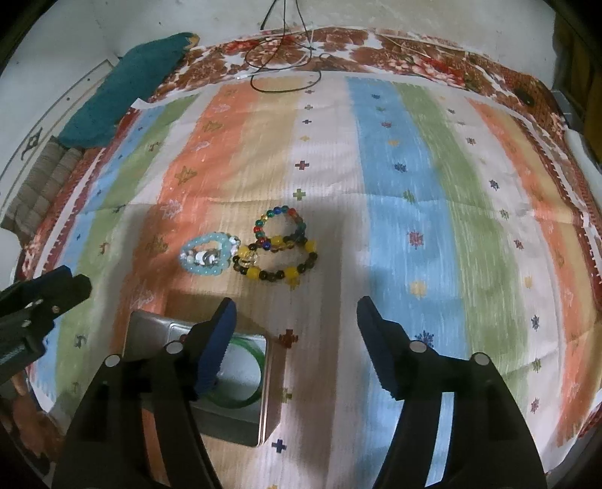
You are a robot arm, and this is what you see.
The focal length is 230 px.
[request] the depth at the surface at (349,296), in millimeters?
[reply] 224
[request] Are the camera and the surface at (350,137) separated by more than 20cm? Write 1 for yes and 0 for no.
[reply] 1
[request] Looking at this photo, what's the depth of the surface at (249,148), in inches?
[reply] 13.6
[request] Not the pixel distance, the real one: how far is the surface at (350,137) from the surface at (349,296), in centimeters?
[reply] 25.4
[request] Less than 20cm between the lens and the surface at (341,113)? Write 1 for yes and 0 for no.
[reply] 0
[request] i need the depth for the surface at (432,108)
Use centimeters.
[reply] 38.1
